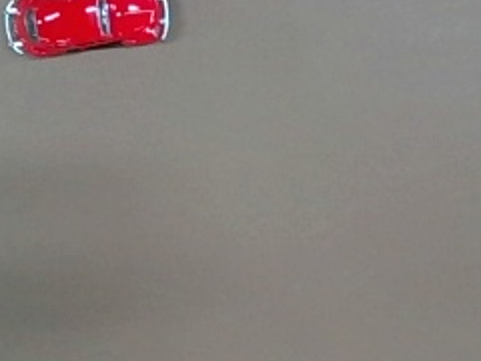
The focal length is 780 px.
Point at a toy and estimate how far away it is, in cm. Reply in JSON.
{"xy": [89, 19], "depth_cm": 54.2}
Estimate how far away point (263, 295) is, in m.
0.602
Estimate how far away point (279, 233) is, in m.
0.593
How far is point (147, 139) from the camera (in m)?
0.580
